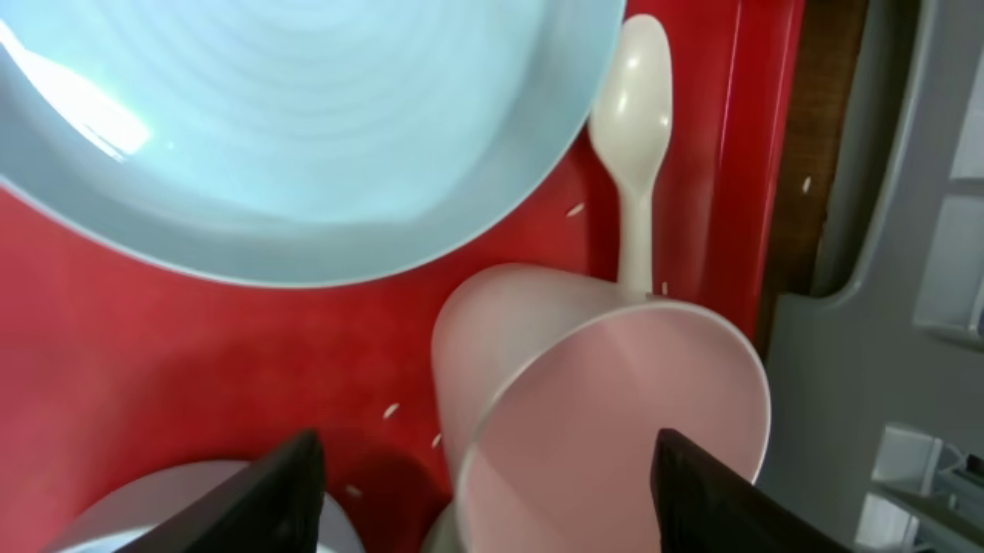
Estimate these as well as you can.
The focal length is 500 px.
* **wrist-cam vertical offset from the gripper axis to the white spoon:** up by 45 millimeters
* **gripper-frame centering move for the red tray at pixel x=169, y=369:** left by 100 millimeters; down by 21 millimeters
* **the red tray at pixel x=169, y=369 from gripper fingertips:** 116 millimeters
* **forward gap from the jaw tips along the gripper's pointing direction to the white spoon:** 102 millimeters
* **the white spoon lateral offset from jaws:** right by 47 millimeters
